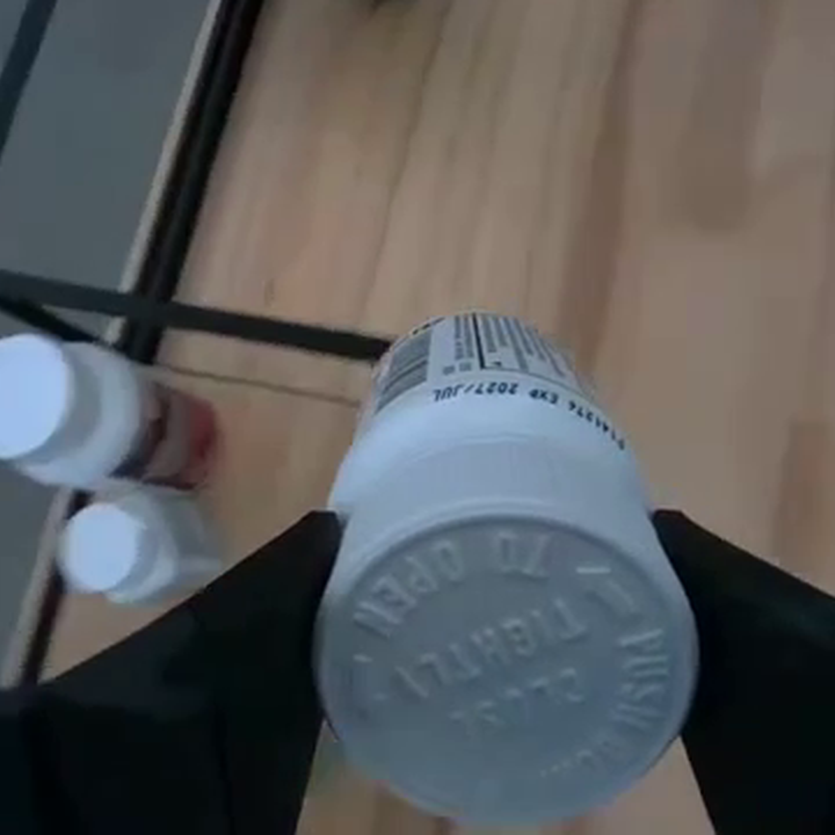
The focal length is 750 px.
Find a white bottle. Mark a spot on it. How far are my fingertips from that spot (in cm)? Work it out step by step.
Where the fingertips would meet: pixel (500, 556), depth ~ 11.0 cm
White bottle: pixel (495, 557), depth ~ 8.0 cm
Ahead = object depth - fingertip depth = 8.0 - 11.0 = -3.0 cm
Right of the fingertips ~ -0.3 cm
Down from the fingertips ~ -0.5 cm
Straight-line distance = sqrt(ahead**2 + right**2 + down**2) = sqrt((-3.0)**2 + (-0.3)**2 + (-0.5)**2) = 3.1 cm
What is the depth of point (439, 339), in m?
0.13
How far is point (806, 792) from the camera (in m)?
0.07
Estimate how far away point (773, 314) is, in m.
0.43
